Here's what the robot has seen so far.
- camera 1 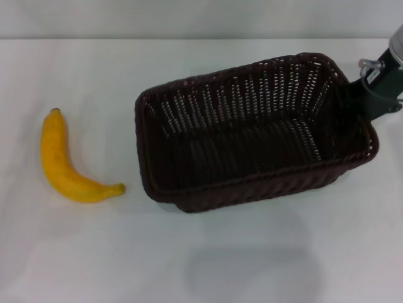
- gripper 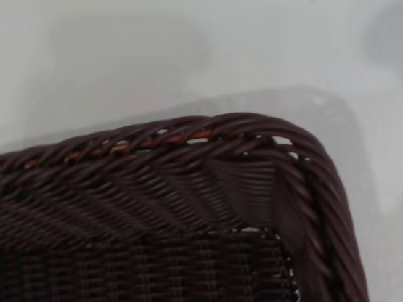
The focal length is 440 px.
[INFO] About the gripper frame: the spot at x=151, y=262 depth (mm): 283
